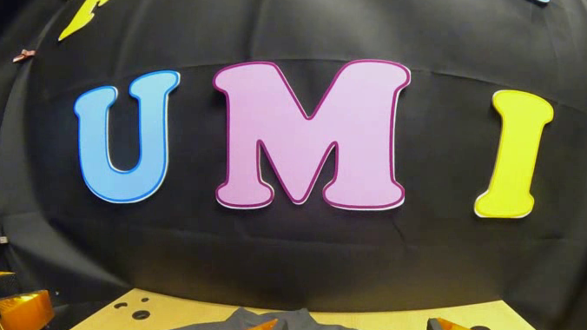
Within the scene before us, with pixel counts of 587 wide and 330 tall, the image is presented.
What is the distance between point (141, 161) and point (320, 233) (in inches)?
17.01

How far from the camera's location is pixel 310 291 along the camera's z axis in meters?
0.583

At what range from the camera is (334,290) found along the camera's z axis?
57.5cm

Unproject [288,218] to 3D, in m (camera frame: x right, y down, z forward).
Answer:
(-0.011, 0.121, 0.552)

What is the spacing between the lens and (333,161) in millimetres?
512

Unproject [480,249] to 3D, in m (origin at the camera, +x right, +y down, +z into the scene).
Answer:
(0.424, 0.212, 0.504)

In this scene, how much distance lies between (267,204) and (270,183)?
4.9cm

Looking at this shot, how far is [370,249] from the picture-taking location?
0.543m

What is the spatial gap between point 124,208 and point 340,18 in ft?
2.205

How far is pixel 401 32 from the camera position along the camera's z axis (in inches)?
18.59

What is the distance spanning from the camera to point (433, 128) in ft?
1.577

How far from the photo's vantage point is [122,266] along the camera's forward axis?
634 millimetres

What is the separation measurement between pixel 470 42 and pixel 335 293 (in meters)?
0.715

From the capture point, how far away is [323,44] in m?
0.493

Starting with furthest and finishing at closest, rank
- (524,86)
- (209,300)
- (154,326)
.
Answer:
(209,300) > (154,326) > (524,86)

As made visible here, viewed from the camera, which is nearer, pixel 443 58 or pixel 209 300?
pixel 443 58

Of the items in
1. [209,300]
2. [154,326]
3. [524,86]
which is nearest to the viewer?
[524,86]

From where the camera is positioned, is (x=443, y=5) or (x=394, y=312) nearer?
(x=443, y=5)

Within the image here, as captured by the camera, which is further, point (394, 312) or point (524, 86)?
point (394, 312)

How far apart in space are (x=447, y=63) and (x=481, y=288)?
623mm

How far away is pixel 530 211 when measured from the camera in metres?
0.467

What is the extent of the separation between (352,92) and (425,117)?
151 millimetres

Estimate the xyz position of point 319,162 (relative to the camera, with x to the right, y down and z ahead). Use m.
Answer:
(0.047, -0.005, 0.514)
